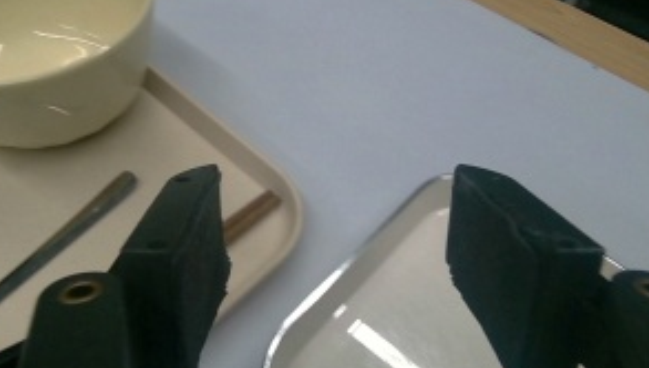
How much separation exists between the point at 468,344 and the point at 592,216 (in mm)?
107

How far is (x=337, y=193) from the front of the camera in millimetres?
244

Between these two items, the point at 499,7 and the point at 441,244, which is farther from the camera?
the point at 499,7

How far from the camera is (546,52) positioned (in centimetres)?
33.9

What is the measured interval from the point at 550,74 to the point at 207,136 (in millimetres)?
229

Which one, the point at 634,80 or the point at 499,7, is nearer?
the point at 634,80

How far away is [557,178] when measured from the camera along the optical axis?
271 mm

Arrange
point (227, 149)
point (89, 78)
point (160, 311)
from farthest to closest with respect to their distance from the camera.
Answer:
point (227, 149), point (89, 78), point (160, 311)

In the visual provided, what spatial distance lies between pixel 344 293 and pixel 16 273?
13.7 centimetres

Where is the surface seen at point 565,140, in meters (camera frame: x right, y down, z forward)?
(0.140, -0.025, 0.289)

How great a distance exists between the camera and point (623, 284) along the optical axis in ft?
0.224

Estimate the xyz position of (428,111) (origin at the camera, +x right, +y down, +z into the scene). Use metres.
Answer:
(0.061, -0.043, 0.288)

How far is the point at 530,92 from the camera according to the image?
311 millimetres

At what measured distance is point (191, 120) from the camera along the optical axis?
9.79 inches

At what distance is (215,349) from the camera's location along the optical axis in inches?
7.46

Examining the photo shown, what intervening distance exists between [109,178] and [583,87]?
0.965 ft

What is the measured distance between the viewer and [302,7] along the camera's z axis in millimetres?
332

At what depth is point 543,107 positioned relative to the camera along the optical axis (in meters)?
0.304

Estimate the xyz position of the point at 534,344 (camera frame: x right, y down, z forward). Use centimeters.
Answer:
(3.1, 2.4, 7.4)

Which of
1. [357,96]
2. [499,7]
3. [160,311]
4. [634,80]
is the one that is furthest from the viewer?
[499,7]

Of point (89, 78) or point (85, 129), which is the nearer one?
point (89, 78)

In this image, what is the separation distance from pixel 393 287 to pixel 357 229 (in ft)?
0.106
